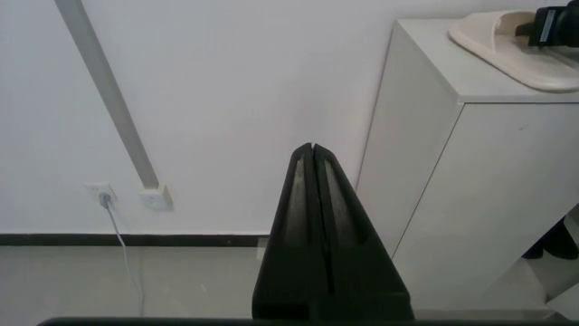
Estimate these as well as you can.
How wide does the wall outlet at (156, 197) measure?
around 7.3 cm

Distance of the wall outlet at (156, 197) from the lens?
around 77.5 cm

